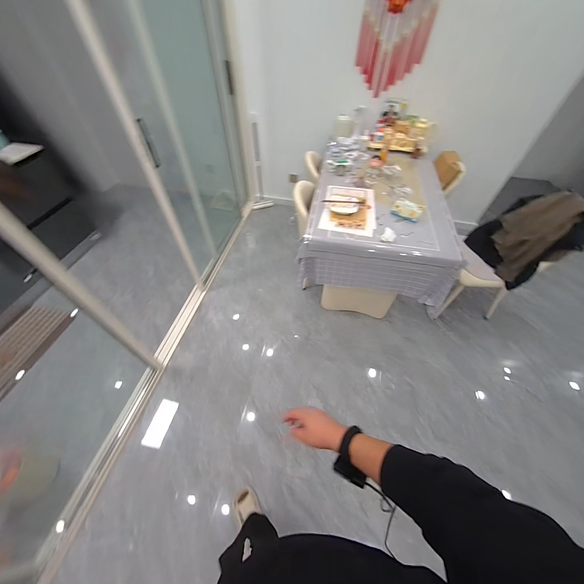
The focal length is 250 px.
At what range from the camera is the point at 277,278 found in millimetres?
2141

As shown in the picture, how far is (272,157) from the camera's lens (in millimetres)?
2484

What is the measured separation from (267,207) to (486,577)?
2.86m

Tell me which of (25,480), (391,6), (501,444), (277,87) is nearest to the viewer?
(25,480)

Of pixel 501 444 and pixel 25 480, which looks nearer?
pixel 25 480

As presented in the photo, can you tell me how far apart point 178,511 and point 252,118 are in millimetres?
2886

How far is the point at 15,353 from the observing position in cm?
172.8

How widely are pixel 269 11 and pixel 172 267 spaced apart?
2017 mm

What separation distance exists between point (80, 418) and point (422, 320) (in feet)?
7.74

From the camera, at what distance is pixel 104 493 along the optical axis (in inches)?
50.38

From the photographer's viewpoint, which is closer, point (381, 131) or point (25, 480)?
point (25, 480)

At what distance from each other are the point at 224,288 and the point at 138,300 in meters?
0.69

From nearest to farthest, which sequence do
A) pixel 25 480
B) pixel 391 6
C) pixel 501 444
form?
1. pixel 25 480
2. pixel 501 444
3. pixel 391 6

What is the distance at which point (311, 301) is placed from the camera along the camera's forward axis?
203.4cm

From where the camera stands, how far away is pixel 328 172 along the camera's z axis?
179.6 centimetres

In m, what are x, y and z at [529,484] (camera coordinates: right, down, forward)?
(1.239, 1.001, 1.285)

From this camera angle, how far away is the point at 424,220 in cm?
139.8

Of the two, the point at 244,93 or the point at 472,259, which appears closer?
the point at 472,259

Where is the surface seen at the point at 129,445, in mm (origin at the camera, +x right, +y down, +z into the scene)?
(-925, 872, 1400)

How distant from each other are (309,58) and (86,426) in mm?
2957

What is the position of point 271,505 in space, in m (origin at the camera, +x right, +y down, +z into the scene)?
(-0.103, 1.075, 1.242)

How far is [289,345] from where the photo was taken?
5.863 ft

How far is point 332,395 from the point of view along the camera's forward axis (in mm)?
1563
